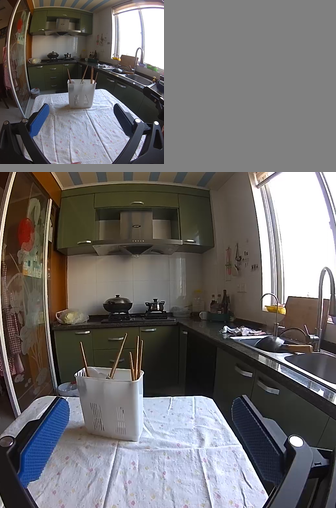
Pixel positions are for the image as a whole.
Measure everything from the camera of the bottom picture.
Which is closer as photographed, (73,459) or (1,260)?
(73,459)

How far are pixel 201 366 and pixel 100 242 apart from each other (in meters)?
1.525

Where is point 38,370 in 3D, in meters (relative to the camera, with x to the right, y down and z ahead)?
(-1.098, 0.258, 1.439)

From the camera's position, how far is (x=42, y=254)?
1.489 meters

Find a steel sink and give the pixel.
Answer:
(326, 371)

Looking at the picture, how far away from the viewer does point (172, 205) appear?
1.902 m

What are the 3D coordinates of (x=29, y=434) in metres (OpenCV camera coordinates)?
(-0.065, 0.045, 0.071)

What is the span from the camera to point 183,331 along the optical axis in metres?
1.867

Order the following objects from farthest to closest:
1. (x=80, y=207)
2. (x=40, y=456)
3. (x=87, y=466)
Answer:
(x=80, y=207)
(x=87, y=466)
(x=40, y=456)

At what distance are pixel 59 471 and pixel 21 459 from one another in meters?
0.342

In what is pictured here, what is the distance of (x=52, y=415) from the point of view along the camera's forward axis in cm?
9.1

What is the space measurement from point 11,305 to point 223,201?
2282 millimetres

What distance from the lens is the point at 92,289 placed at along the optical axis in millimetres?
2290

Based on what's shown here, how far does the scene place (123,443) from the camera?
399 millimetres

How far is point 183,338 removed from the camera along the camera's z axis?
6.088 ft

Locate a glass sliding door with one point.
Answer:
(26,298)

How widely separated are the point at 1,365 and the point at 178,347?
63.49 inches

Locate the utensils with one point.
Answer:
(136,358)

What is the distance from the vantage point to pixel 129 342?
195.7 centimetres

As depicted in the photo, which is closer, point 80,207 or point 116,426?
point 116,426
